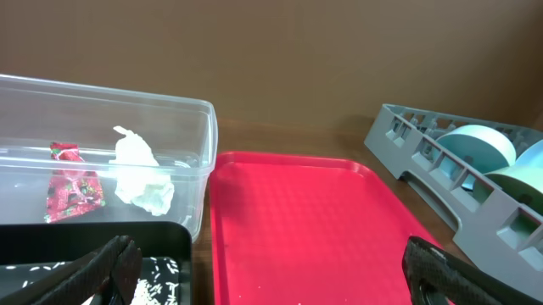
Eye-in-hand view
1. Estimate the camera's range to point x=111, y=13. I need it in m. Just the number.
0.481
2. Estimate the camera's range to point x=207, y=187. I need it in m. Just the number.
0.392
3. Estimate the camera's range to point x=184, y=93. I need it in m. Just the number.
0.577
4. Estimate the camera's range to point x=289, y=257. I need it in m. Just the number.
0.316
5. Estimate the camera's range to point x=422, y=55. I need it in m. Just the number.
0.642
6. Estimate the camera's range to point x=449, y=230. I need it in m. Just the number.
0.424
